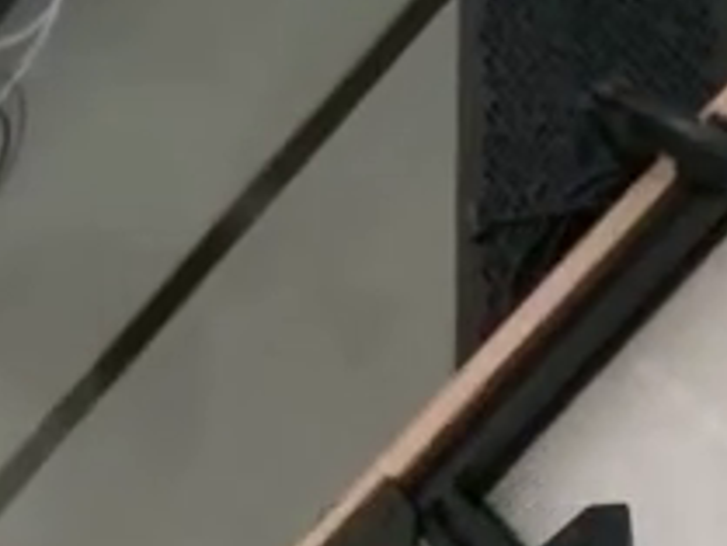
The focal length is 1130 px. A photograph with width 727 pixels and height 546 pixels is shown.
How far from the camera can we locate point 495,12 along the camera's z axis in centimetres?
90.3

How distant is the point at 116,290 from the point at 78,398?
0.623 ft

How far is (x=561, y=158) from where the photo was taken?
783 mm

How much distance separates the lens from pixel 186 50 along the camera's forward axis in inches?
87.96

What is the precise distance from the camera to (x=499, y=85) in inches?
34.02

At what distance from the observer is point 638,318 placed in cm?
38.4

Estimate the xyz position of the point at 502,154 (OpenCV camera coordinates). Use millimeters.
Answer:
(102, -86, 827)

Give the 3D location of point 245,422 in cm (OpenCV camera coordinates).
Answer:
(-16.0, 21.8, 171.3)

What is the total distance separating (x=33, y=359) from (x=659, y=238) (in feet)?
5.983

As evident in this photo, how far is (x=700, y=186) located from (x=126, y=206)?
1.819 meters

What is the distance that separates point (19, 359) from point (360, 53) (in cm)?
78.1

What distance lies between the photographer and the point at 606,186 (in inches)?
27.91

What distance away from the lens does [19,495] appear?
6.403 ft

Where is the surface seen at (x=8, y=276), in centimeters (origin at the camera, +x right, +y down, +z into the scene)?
(-60.5, 1.3, 224.0)

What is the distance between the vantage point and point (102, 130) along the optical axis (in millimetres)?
2276

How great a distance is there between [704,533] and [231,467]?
54.94 inches

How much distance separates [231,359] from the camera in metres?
1.790

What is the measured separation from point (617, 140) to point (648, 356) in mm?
81
